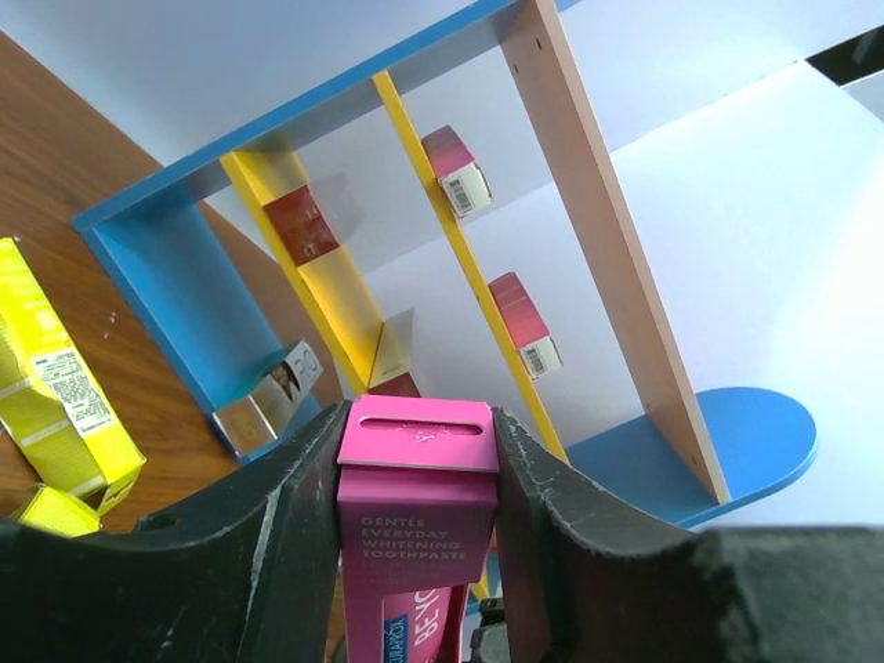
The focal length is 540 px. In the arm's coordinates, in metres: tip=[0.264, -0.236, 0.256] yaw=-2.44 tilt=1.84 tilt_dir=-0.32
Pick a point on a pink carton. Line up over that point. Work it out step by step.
Pink carton: pixel (419, 456)
Where the gripper would land: (421, 424)
Error right in the picture ≈ -0.001 m
Error up in the picture ≈ -0.023 m
Picture right, in the arm's axes = (cos(yaw), sin(yaw)) = (cos(-2.44), sin(-2.44)) = (-0.764, -0.645)
Picture up, in the arm's axes = (-sin(yaw), cos(yaw)) = (0.645, -0.764)
Move = error right · picture right + error up · picture up = -0.001 · (-0.764, -0.645) + (-0.023) · (0.645, -0.764) = (-0.014, 0.018) m
Target = tip + move = (0.264, -0.236) + (-0.014, 0.018) = (0.250, -0.218) m
Distance to move = √((-0.014)² + 0.018²) = 0.023 m
Lined up before moving (within 0.02 m)? 0.023 ≥ 0.02, so no
